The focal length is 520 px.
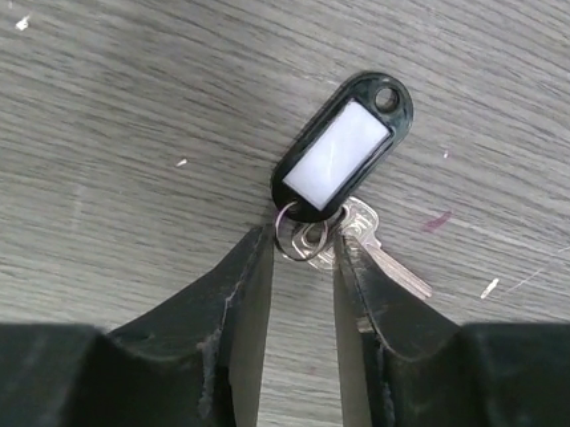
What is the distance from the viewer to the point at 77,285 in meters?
0.150

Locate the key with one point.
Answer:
[380, 257]

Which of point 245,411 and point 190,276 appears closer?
point 245,411

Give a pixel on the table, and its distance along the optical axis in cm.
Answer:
(83, 25), 12.2 cm

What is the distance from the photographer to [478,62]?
14.2cm

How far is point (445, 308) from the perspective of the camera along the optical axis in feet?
0.576

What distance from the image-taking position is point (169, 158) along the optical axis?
139 millimetres

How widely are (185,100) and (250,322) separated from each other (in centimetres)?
6.2

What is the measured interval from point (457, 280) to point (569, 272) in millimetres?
43

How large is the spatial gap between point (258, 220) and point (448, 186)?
0.059 metres

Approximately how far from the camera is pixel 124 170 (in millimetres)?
138

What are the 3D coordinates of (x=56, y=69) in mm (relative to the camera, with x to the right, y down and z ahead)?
(-55, -35, 126)

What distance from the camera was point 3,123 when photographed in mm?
129

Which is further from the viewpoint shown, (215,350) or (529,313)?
(529,313)

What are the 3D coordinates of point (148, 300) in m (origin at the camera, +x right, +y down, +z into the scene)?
(-0.040, 0.025, 0.156)

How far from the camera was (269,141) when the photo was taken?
0.141 metres

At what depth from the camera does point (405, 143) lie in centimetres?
14.8

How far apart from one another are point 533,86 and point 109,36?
0.386 feet

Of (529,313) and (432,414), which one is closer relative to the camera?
(432,414)
